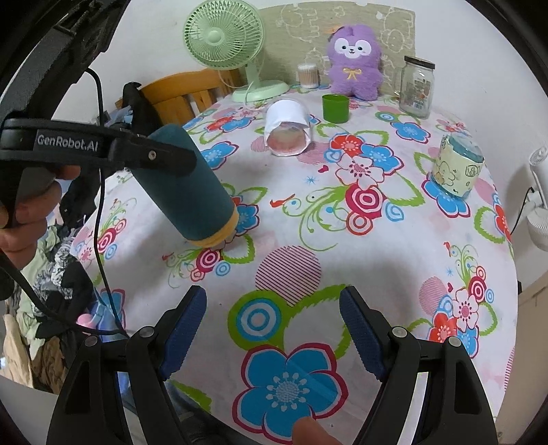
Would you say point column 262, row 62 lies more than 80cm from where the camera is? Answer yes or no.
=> No
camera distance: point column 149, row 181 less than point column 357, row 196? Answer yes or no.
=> Yes
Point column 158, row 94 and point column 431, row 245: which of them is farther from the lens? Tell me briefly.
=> Point column 158, row 94, I'd say.
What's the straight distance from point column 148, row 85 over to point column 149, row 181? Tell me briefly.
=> approx 100.3cm
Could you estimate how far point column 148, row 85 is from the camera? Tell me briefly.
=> That's 68.6cm.
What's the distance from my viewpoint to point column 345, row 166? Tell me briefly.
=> I'd estimate 26.1cm.
